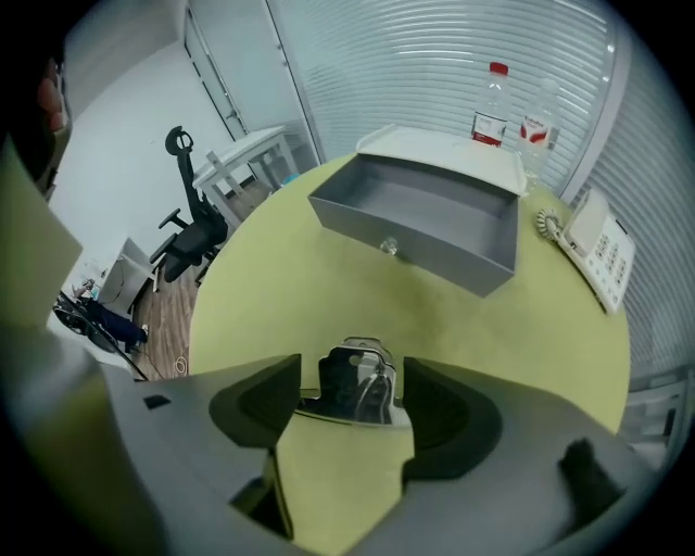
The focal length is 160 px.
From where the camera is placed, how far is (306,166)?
1041 millimetres

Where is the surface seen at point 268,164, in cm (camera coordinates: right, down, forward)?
(-49.8, -69.3, 83.8)

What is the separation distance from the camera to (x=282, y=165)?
927 mm

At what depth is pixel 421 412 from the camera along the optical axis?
0.211 feet

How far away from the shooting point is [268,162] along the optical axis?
811 mm

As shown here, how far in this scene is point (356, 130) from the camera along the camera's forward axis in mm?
598

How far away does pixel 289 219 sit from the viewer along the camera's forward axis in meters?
0.305

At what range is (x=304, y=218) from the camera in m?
0.295

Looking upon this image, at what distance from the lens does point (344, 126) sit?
61.2 cm

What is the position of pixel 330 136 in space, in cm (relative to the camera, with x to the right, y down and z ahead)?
(-9.9, -74.9, 71.5)

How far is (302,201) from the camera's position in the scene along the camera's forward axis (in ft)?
1.069

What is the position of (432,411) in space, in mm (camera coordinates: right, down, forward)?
(39, 63, 59)
